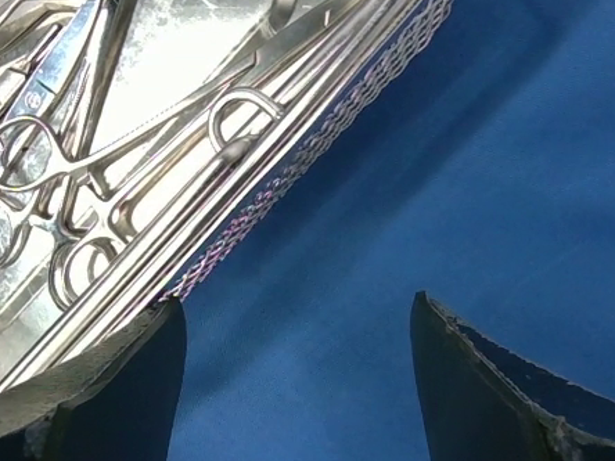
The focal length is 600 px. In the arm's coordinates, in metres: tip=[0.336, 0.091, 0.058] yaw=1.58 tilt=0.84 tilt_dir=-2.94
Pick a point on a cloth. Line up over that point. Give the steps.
Cloth: pixel (612, 173)
Going straight down, the gripper lands at: (326, 286)
Error right in the image ~ 0.084 m
Error up in the image ~ 0.036 m
Image right, in the arm's axes = (cos(yaw), sin(yaw)) = (cos(1.58), sin(1.58)) = (-0.009, 1.000)
Image up, in the arm's axes = (-sin(yaw), cos(yaw)) = (-1.000, -0.009)
Move = error right * image right + error up * image up = 0.084 * (-0.009, 1.000) + 0.036 * (-1.000, -0.009) = (-0.037, 0.084) m
New position = tip + move = (0.336, 0.091) + (-0.037, 0.084) = (0.299, 0.175) m
Distance to move = sqrt((-0.037)**2 + 0.084**2) = 0.092 m
Lined up already (within 0.02 m)? 0.092 >= 0.02, so no
